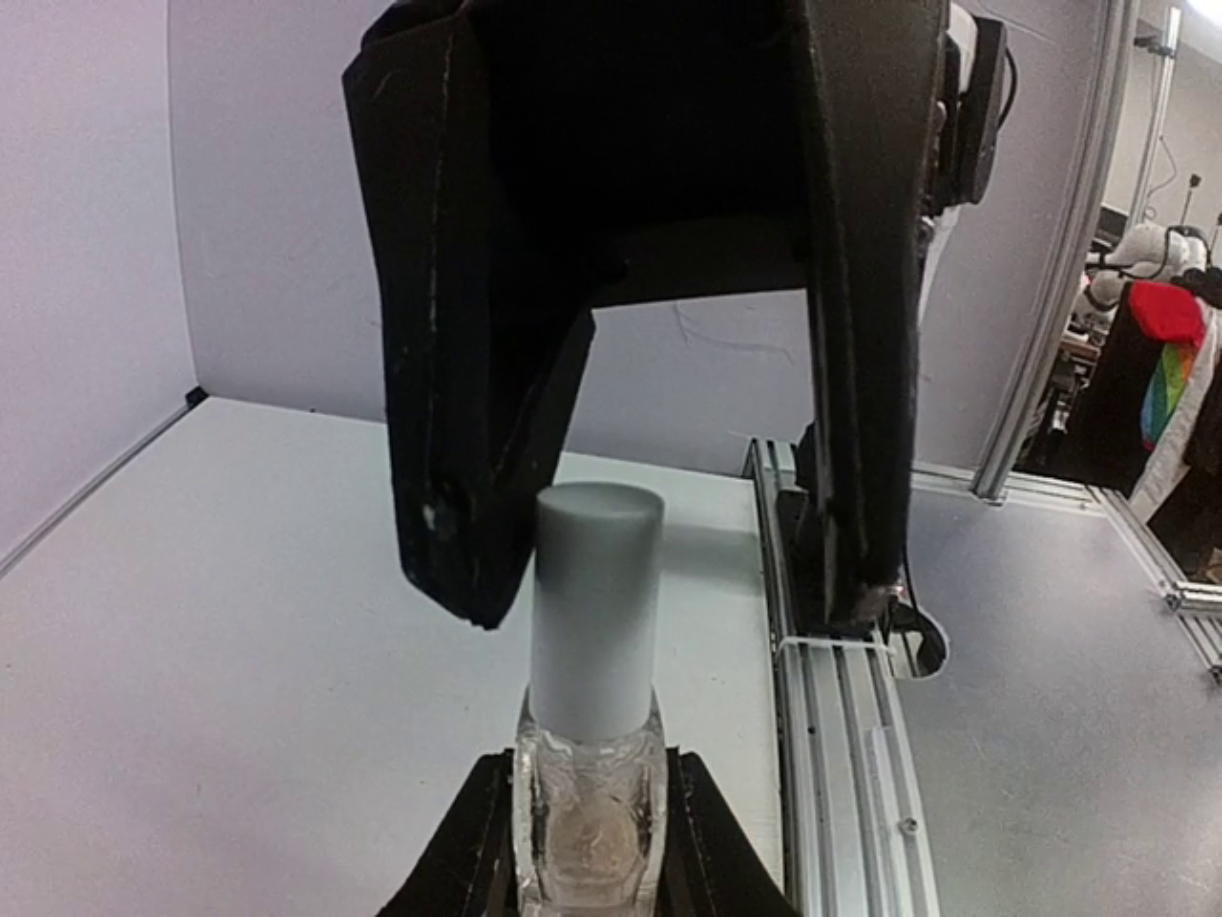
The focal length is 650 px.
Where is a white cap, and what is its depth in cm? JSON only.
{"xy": [600, 530], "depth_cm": 7.3}
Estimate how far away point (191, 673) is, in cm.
40.7
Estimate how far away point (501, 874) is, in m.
0.06
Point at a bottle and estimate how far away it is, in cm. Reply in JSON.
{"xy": [592, 746], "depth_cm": 7.6}
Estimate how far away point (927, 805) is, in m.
0.36
